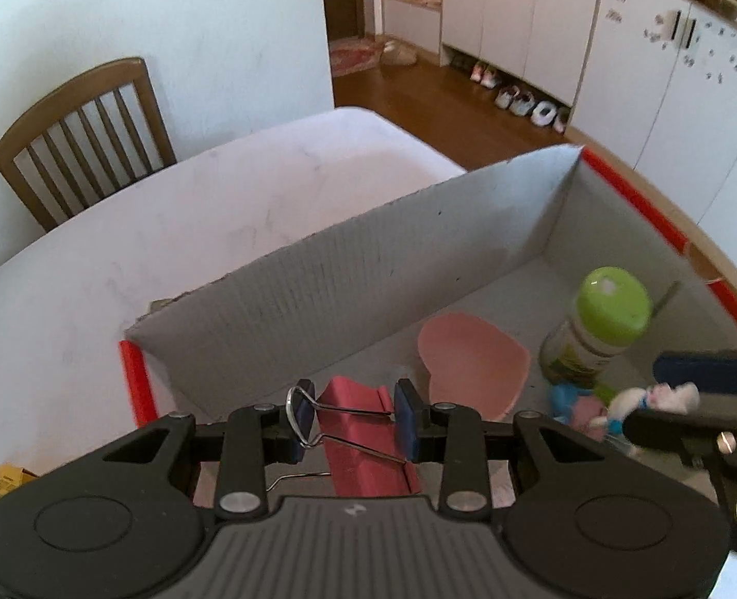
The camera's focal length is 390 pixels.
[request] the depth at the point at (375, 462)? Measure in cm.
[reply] 12.6
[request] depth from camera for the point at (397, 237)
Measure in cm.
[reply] 19.0
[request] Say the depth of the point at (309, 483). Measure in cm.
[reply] 20.3
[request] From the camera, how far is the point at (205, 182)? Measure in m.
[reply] 0.359
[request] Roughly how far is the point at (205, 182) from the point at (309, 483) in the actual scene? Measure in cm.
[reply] 30.6
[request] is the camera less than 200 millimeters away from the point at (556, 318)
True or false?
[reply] false
